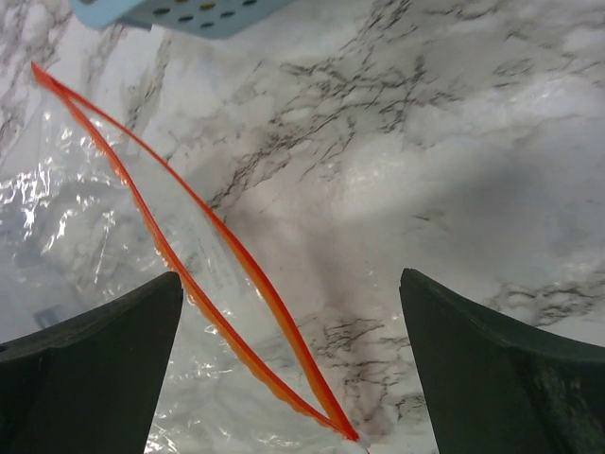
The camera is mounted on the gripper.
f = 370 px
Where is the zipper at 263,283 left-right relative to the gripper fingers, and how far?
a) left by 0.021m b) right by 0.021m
a
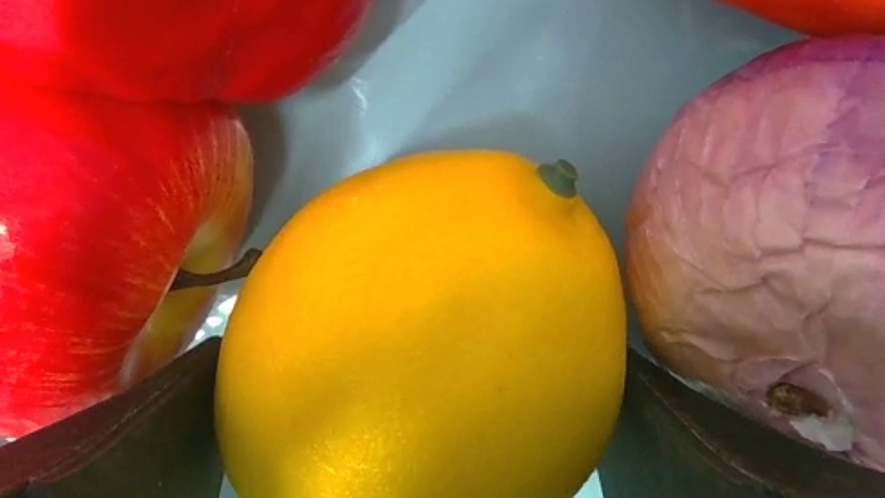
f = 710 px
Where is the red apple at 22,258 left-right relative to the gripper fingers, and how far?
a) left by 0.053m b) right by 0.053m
a
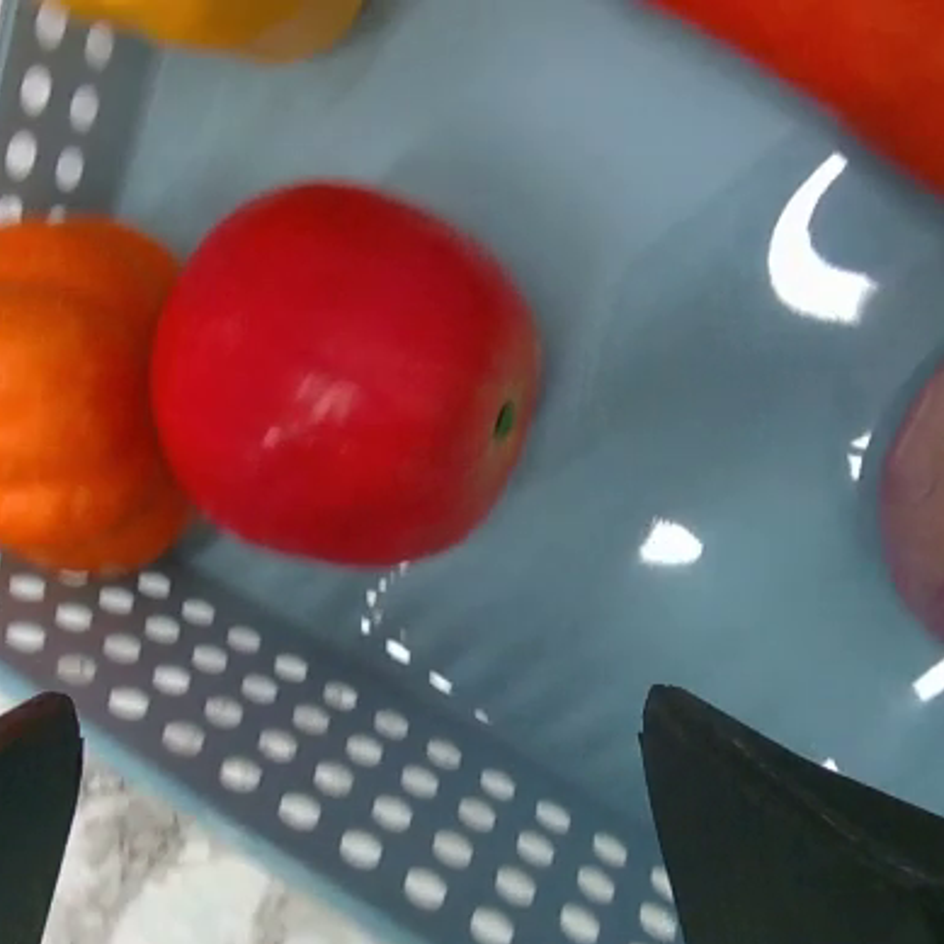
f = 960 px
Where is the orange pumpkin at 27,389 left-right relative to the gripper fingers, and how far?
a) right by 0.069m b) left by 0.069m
b
